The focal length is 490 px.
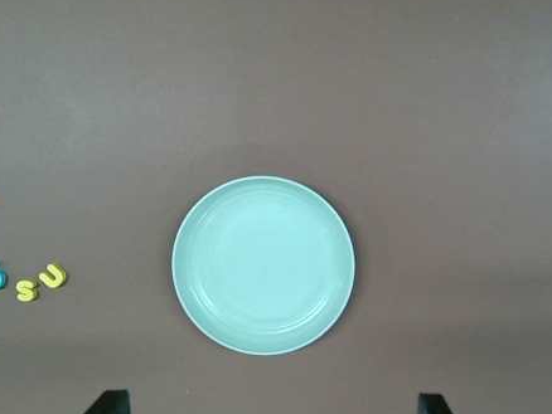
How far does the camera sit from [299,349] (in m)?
0.56

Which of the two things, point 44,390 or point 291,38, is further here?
point 44,390

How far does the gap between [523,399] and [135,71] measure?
58.2 cm

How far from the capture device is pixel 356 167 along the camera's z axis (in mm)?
540

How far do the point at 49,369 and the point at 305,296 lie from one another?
32.0 centimetres

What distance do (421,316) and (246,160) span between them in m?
0.27

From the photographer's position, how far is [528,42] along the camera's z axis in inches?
20.20

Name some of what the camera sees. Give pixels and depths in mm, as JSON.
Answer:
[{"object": "green plate", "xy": [264, 264], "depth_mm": 552}]

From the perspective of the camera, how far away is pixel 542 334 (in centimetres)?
53.3

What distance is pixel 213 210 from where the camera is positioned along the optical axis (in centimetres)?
54.5

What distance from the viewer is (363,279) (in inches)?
21.57

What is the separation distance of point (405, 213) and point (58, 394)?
464 mm

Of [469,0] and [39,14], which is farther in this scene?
[39,14]

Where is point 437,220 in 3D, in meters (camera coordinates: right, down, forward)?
(0.182, 0.016, 0.536)

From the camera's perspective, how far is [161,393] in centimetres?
58.0

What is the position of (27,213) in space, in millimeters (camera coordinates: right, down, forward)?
(-284, 8, 578)

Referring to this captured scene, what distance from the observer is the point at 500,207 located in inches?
20.79

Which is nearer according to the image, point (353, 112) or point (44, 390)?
point (353, 112)
